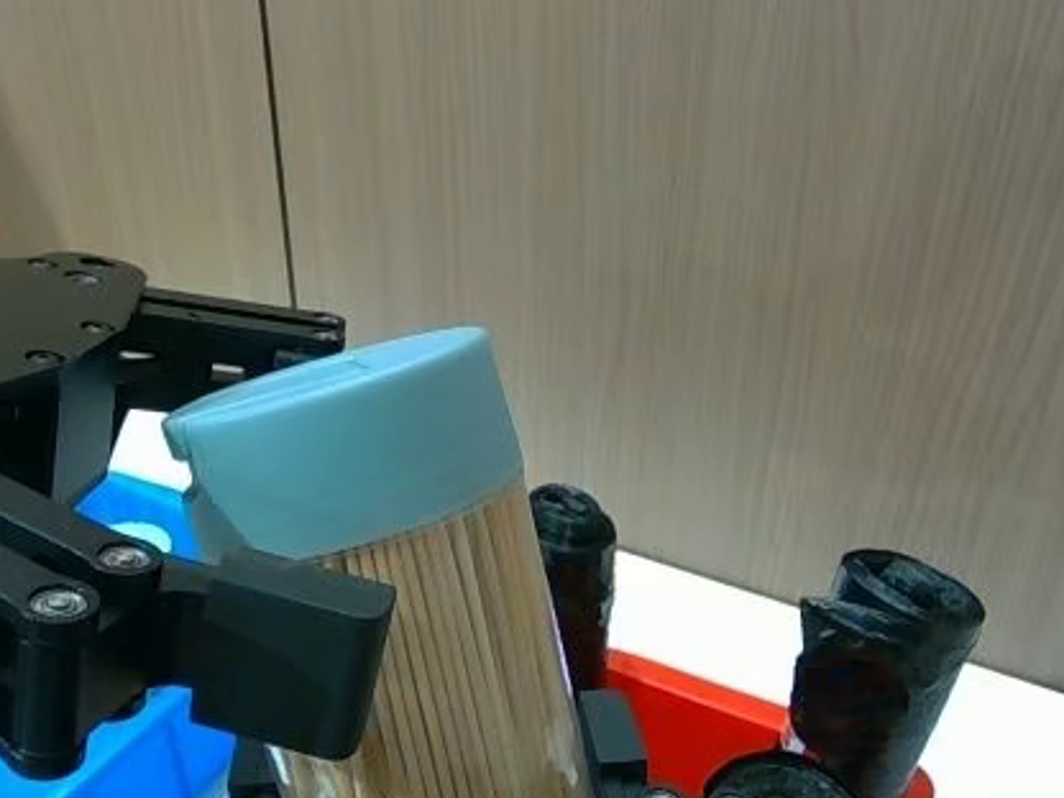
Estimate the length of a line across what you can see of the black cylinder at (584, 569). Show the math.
Real size: about 7.5 cm
Opposite edges: (566, 486), (605, 663)
Size in pixels = sqrt((605 - 566)^2 + (663 - 486)^2) = 181 px
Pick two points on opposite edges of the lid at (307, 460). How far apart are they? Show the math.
Real size: about 4.3 cm
Opposite edges: (190, 494), (508, 404)
Size in pixels = sqrt((508 - 190)^2 + (494 - 404)^2) = 330 px
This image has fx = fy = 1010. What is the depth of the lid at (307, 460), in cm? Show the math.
Distance = focal length * real size / size in pixels = 1010 * 4.3 / 330 = 13.2 cm
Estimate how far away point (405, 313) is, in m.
0.640
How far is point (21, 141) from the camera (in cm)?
77.5
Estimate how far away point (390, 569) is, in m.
0.124
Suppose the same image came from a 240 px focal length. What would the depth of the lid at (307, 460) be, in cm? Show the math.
Distance = focal length * real size / size in pixels = 240 * 4.3 / 330 = 3.1 cm
